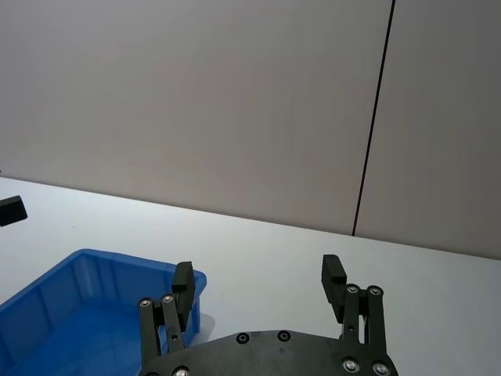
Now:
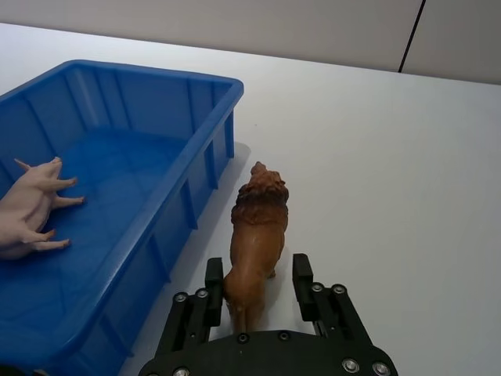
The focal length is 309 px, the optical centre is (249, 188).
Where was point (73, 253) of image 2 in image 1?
out of view
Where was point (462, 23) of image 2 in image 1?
[392, 203]
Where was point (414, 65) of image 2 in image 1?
[363, 229]
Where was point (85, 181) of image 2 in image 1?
[72, 357]
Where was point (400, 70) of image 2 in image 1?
[353, 234]
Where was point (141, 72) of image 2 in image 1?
[131, 262]
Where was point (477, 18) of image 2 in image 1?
[401, 200]
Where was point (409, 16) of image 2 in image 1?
[351, 196]
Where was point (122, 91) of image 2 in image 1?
[115, 274]
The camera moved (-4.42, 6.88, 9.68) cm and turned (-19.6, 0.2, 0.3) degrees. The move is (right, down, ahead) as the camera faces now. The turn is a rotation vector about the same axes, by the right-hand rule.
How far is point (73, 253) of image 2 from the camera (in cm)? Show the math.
Match in image 1: out of view, so can't triangulate
Estimated depth ~ 21.6 cm
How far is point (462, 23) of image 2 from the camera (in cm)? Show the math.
Match in image 1: (392, 203)
Lens distortion: small
Without the rotation = (392, 203) rotated by (19.6, -0.2, -0.3) degrees = (397, 94)
Parallax in y = 94 - 23 = 71 px
Pixels from centre = 94 - 188 = -94 px
Depth = (focal length * move down - pixels from centre * move ahead) / parallax = (309 * 6.88 - (-94) * 9.68) / 71 = (2125.92 - (-909.92)) / 71 = 3035.84 / 71 = 42.8 cm
